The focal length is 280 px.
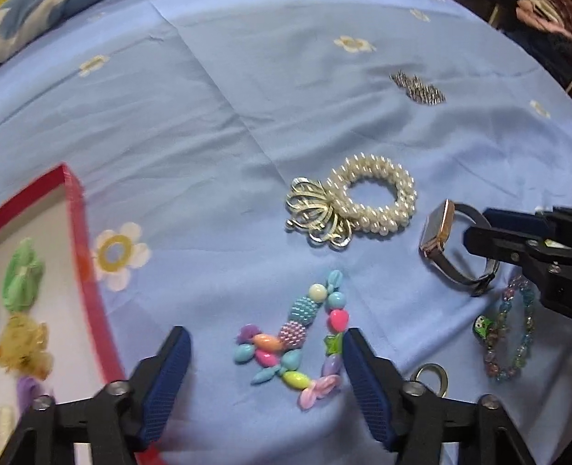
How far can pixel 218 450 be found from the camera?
3.94 inches

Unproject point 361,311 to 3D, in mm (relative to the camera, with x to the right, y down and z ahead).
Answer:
(40, 40, 140)

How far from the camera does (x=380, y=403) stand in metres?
0.068

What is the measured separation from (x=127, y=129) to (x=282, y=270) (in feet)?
0.580

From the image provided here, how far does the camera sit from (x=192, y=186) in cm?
17.4

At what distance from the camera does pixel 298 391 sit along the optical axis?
0.386ft

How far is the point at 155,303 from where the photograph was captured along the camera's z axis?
0.447 ft

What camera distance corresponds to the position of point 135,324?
13.0cm

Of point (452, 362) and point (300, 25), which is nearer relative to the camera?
point (452, 362)

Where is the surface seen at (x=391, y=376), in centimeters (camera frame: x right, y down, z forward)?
(3.5, 4.5, 7.8)

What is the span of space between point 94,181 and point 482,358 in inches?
11.32

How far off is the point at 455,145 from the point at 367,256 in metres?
0.146

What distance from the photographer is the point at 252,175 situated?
0.180 m

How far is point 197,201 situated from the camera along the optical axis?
169mm

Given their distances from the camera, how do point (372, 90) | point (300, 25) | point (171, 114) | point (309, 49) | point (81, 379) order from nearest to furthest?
point (81, 379)
point (171, 114)
point (372, 90)
point (309, 49)
point (300, 25)

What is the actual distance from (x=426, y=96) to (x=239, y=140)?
20.2 centimetres

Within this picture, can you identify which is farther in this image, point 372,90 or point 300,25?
point 300,25

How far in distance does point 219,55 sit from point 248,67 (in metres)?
0.044

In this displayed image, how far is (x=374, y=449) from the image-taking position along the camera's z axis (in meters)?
0.102

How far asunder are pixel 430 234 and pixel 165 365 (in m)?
0.152

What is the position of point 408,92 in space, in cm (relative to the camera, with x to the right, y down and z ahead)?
(12.7, -14.6, 24.6)

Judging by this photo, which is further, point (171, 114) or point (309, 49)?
point (309, 49)

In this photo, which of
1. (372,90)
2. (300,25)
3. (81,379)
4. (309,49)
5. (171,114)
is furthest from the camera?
(300,25)
